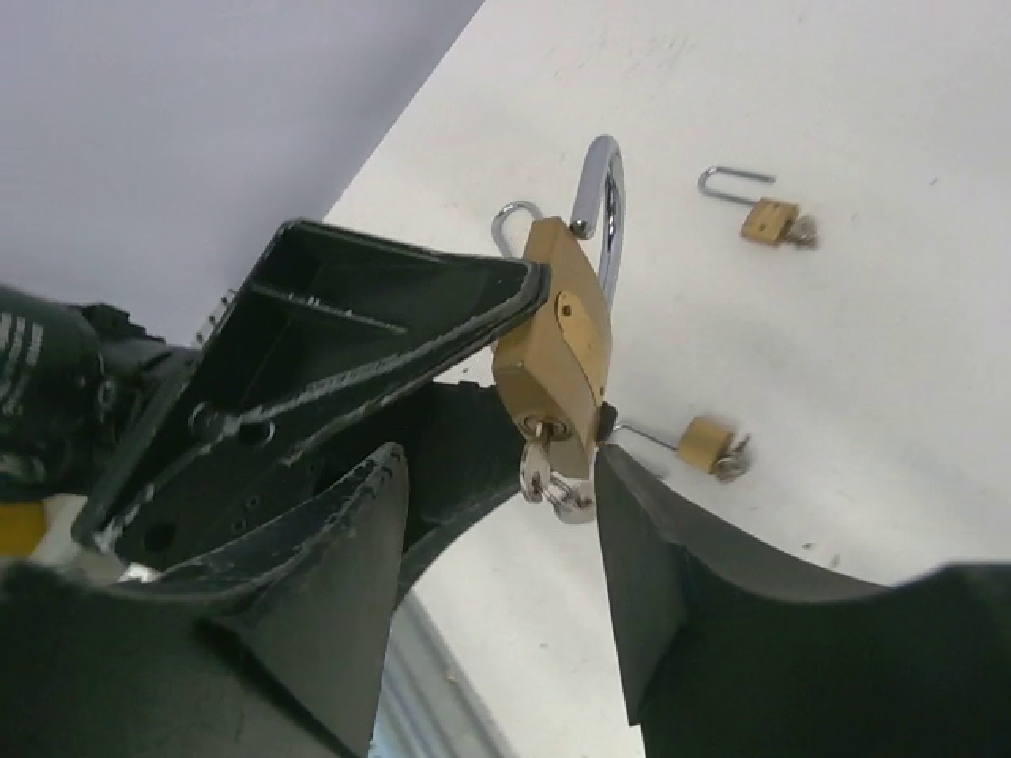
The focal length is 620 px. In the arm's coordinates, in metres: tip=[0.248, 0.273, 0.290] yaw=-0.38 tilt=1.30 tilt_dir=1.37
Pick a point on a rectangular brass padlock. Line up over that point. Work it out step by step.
Rectangular brass padlock: at (548, 367)
Going straight down, the gripper lands at: (748, 552)
Gap right in the image ≈ 0.010 m, after correcting for the viewing angle (in raw pixels, the point is left of the landing spot)
Gap up in the image ≈ 0.023 m
Image right, in the arm's axes = (cos(yaw), sin(yaw)) = (cos(-0.38), sin(-0.38)) = (0.929, -0.371)
Image up, in the arm's axes = (-sin(yaw), cos(yaw)) = (0.371, 0.929)
Move = gap right * image right + gap up * image up = 0.010 * (0.929, -0.371) + 0.023 * (0.371, 0.929) = (0.018, 0.018) m
Target = tip + move = (0.248, 0.273) + (0.018, 0.018) = (0.266, 0.291) m
Distance to move = sqrt(0.018^2 + 0.018^2) = 0.025 m
Lined up before moving (within 0.02 m)? 0.025 >= 0.02, so no
